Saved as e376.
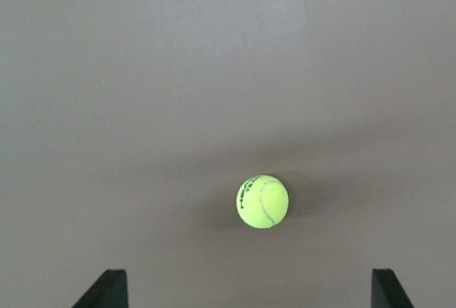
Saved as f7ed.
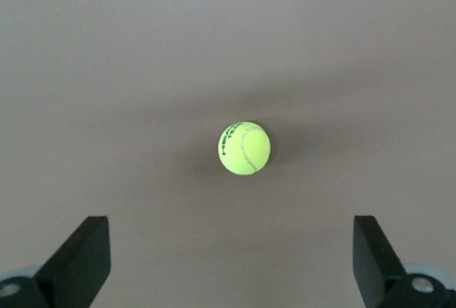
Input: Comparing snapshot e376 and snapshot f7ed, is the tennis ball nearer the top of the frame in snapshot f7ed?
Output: yes
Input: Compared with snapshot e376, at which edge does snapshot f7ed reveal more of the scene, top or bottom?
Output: bottom
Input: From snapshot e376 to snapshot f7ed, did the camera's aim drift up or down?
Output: down
